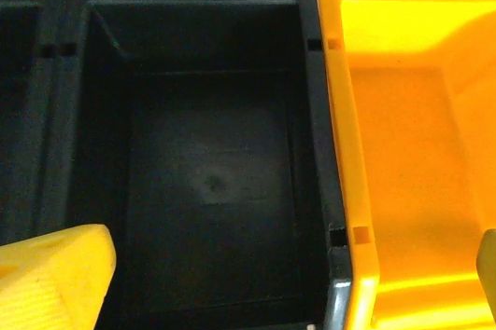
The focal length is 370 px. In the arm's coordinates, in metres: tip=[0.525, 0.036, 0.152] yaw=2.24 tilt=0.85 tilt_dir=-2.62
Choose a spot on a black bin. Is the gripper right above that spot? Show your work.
Black bin: pixel (191, 145)
Going straight down, the gripper lands at: (258, 254)
Gap right in the image: about -0.045 m
Gap up in the image: about 0.064 m
Image right, in the arm's axes = (cos(yaw), sin(yaw)) = (cos(2.24), sin(2.24)) = (-0.620, 0.784)
Image up, in the arm's axes = (-sin(yaw), cos(yaw)) = (-0.784, -0.620)
Move = gap right * image right + gap up * image up = -0.045 * (-0.620, 0.784) + 0.064 * (-0.784, -0.620) = (-0.022, -0.075) m
Target = tip + move = (0.525, 0.036) + (-0.022, -0.075) = (0.503, -0.039) m
Length of the move = sqrt((-0.022)^2 + (-0.075)^2) = 0.078 m
Lined up (within 0.02 m)? 0.078 >= 0.02, so no
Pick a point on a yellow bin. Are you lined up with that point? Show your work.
Yellow bin: pixel (455, 145)
Going straight down, the gripper lands at: (258, 254)
Gap right in the image: about 0.131 m
Gap up in the image: about 0.071 m
Image right, in the arm's axes = (cos(yaw), sin(yaw)) = (cos(2.24), sin(2.24)) = (-0.620, 0.784)
Image up, in the arm's axes = (-sin(yaw), cos(yaw)) = (-0.784, -0.620)
Move = gap right * image right + gap up * image up = 0.131 * (-0.620, 0.784) + 0.071 * (-0.784, -0.620) = (-0.137, 0.059) m
Target = tip + move = (0.525, 0.036) + (-0.137, 0.059) = (0.388, 0.095) m
Length of the move = sqrt((-0.137)^2 + 0.059^2) = 0.149 m
Lined up (within 0.02 m)? 0.149 >= 0.02, so no
